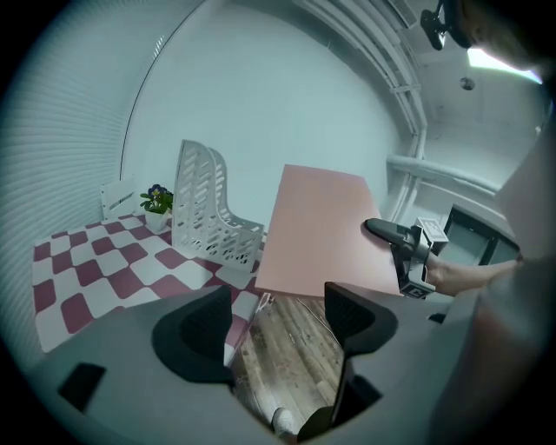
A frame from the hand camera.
closer to camera (the small potted plant near (157, 199) vs the surface at (170, 278)): The surface at (170, 278).
viewer distance to the surface at (292, 105): 34.1 inches.
far object the surface at (256, 176) vs the surface at (198, 246): The surface at (256, 176).
